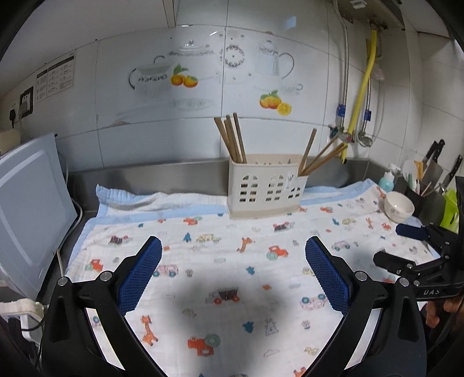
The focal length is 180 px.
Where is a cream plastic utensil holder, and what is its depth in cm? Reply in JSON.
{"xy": [264, 187], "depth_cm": 39.4}
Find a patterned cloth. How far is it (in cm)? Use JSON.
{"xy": [234, 300], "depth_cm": 24.0}
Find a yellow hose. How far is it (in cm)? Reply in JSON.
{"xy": [355, 115], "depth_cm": 47.9}
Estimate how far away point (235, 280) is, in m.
0.274
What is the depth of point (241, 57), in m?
0.359
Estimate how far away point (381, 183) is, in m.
0.498
